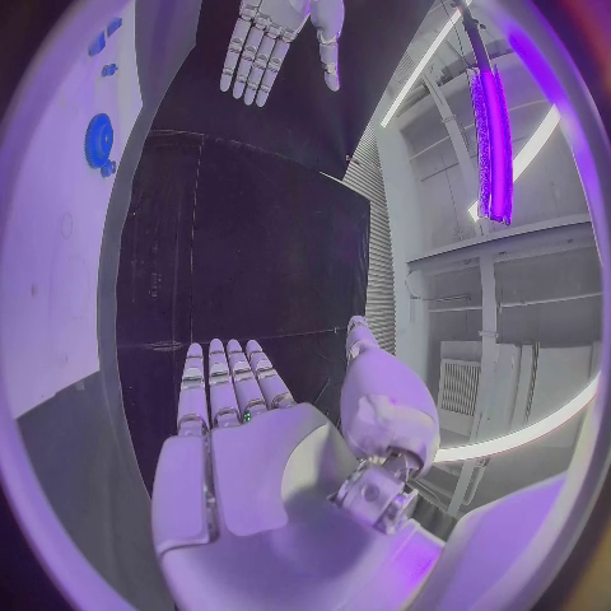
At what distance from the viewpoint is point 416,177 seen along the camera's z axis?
76.74 inches

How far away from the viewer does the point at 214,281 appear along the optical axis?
69.3 cm

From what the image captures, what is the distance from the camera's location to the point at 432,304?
165.9 centimetres

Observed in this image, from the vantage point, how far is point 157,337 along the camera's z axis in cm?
55.8

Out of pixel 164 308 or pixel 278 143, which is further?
pixel 278 143

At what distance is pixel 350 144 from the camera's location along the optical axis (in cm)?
92.5

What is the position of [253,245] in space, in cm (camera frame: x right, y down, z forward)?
(-21.4, -22.6, 77.3)

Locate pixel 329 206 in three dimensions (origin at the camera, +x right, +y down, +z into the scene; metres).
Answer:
(0.181, -0.487, 0.992)

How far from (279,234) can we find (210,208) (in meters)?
0.35

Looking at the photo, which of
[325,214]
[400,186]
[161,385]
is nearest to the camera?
[161,385]

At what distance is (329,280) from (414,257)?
4.332ft

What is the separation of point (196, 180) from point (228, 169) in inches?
6.20

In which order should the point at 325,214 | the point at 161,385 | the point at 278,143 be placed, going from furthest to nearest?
1. the point at 325,214
2. the point at 278,143
3. the point at 161,385

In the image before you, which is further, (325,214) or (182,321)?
(325,214)

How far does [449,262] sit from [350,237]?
1.20 m

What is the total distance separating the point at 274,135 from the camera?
0.74 m

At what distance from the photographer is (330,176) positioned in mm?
1026

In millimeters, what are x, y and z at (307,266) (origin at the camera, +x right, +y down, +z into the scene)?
(41, -166, 917)

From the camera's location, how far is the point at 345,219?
3.492 ft

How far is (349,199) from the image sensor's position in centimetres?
108.6

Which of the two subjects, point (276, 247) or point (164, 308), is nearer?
point (164, 308)

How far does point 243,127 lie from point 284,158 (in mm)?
268

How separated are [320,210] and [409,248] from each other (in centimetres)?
127.3
